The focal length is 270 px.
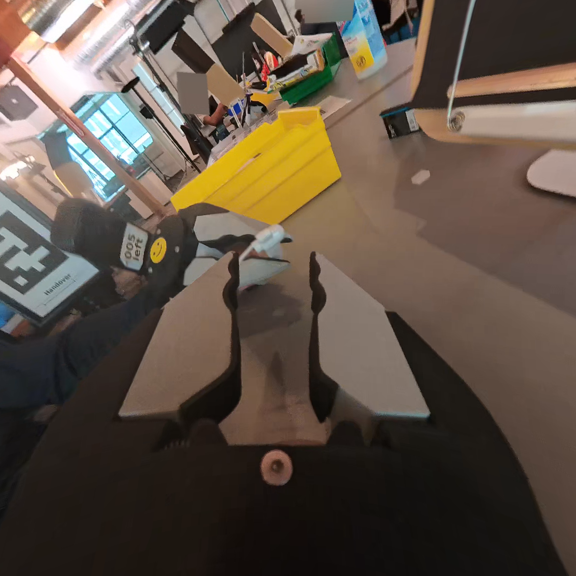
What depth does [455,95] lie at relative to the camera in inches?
7.20

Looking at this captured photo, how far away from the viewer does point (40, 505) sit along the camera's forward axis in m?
0.047

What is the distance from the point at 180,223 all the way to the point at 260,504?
0.250 meters

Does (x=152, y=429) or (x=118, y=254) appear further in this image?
(x=118, y=254)

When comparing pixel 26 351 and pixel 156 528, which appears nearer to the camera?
pixel 156 528

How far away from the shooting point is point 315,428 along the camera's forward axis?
0.632 feet

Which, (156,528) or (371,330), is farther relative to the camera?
(371,330)

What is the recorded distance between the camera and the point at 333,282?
0.110 meters

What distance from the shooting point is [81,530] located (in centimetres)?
4.2

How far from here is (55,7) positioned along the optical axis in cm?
296.8

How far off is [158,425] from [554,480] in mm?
165

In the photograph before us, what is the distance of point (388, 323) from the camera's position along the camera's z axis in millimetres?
91

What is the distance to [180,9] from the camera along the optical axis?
1.247 meters

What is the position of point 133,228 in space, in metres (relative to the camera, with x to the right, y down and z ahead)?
(-0.147, -0.057, 0.251)

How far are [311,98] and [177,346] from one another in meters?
1.122

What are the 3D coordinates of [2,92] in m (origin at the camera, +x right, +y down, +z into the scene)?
(-4.861, -3.341, 4.316)

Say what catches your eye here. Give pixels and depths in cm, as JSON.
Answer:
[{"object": "yellow bin", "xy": [267, 172], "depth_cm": 37.5}, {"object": "small black box", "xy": [399, 123], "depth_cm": 39.6}, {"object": "table", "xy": [443, 271], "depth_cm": 22.1}, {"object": "white connector", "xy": [268, 235], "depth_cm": 17.8}, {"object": "marker board", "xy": [13, 257], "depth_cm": 61.9}]

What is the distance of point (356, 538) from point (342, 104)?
82.1cm
